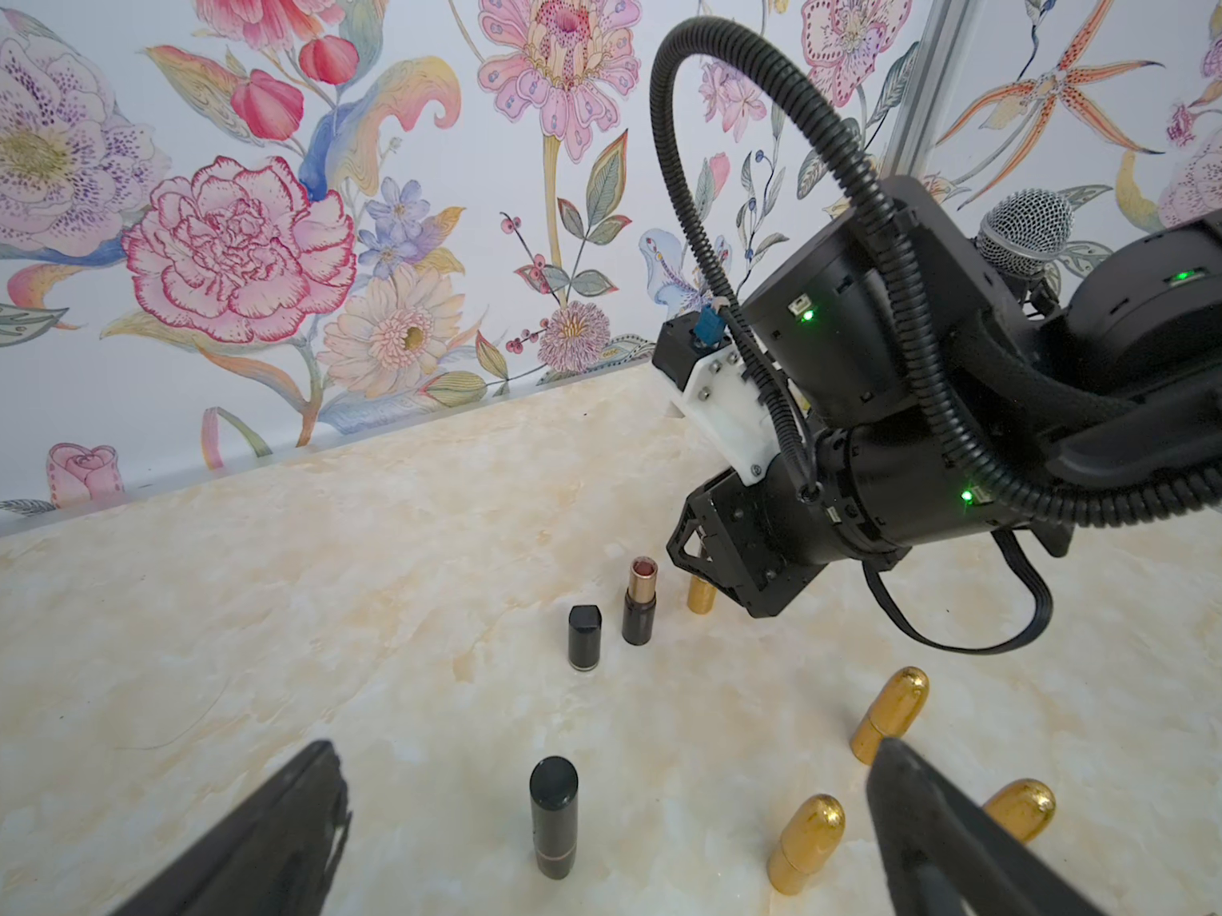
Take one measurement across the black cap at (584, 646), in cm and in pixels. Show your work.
Real size ≈ 4.2 cm
Endpoints: (584, 605), (584, 671)
Size in pixels = 671 - 605 = 66 px
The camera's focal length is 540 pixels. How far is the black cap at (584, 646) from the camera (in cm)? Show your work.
Depth = focal length * real size / size in pixels = 540 * 4.2 / 66 = 34.4 cm
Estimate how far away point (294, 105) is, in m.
0.388
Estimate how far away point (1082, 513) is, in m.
0.146
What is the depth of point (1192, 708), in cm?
34.4
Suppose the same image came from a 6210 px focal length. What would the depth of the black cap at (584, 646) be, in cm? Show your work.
Depth = focal length * real size / size in pixels = 6210 * 4.2 / 66 = 395.2 cm
